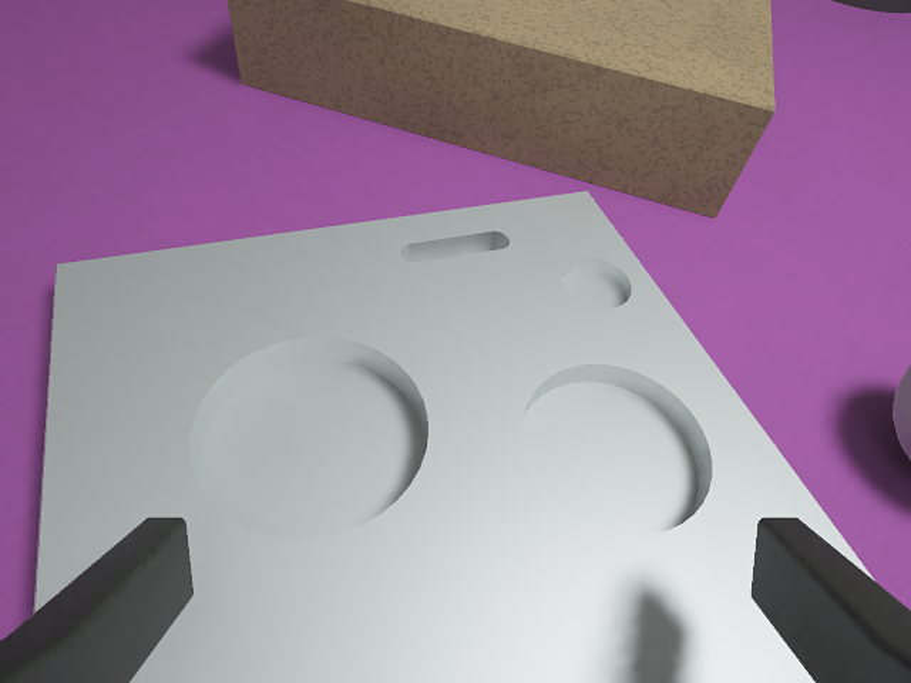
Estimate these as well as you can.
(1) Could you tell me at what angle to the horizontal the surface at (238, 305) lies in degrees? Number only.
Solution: 0
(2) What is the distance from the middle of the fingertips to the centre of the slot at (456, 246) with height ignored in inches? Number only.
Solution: 3.9
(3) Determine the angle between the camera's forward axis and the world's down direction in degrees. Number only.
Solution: 40
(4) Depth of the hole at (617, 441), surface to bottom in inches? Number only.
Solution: 0.3
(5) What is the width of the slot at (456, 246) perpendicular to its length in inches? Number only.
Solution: 0.3
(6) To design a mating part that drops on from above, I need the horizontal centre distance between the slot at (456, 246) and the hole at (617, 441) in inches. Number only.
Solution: 2.9
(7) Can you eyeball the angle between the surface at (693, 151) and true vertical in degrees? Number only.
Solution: 0
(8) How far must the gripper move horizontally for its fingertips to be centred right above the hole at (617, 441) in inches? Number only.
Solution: 2.0
